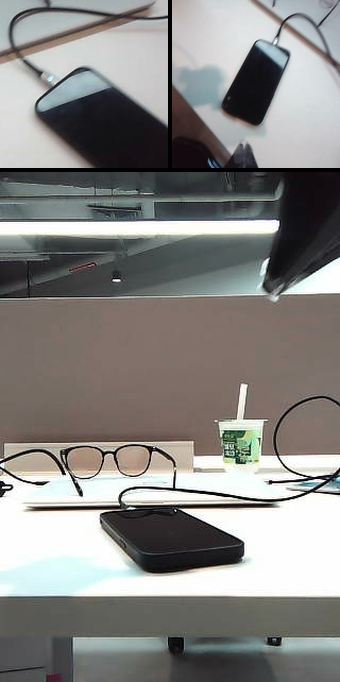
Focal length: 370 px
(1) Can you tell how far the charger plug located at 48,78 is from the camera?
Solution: About 14.6 in.
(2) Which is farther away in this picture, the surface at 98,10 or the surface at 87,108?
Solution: The surface at 98,10.
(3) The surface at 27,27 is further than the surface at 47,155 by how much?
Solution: About 2.7 in.
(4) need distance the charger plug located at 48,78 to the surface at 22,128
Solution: About 2.4 in.
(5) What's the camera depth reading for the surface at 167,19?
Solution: About 18.1 in.
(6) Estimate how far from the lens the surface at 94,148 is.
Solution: About 13.1 in.
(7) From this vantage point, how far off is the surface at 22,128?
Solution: About 13.4 in.
